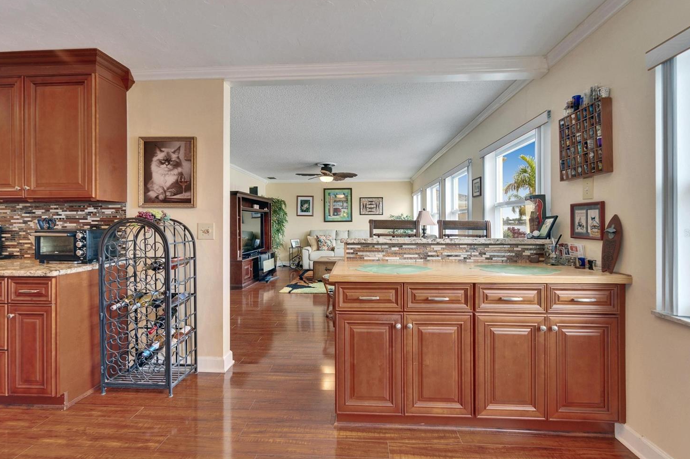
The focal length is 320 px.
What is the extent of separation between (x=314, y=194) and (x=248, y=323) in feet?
18.8

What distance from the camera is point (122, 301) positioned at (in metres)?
2.34

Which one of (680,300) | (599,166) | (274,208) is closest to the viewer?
(680,300)

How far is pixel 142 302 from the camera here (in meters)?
2.36

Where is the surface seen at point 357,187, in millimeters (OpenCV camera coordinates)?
(346, -1196, 9167)

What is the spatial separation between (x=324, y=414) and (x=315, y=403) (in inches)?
5.9

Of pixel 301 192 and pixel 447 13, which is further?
pixel 301 192

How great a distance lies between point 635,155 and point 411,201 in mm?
7386

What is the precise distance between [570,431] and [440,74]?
2.52 metres

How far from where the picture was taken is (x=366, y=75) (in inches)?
99.4

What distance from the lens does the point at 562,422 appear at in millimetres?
1791

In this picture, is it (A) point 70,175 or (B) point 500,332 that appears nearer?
(B) point 500,332

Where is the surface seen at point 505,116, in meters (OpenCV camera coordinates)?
(1.64, -1.15, 3.25)

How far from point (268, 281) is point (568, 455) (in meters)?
5.93

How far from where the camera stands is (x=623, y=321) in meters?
1.74

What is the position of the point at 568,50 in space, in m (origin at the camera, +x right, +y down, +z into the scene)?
(1.52, -1.22, 2.17)

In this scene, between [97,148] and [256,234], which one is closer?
[97,148]

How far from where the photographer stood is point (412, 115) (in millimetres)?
3900

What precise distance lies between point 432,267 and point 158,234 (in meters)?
2.17

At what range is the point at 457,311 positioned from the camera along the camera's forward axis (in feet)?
6.02

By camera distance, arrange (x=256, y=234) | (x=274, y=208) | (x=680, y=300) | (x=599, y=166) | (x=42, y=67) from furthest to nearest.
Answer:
(x=274, y=208), (x=256, y=234), (x=42, y=67), (x=599, y=166), (x=680, y=300)

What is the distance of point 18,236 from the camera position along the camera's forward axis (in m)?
2.71

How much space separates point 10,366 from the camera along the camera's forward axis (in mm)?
2098
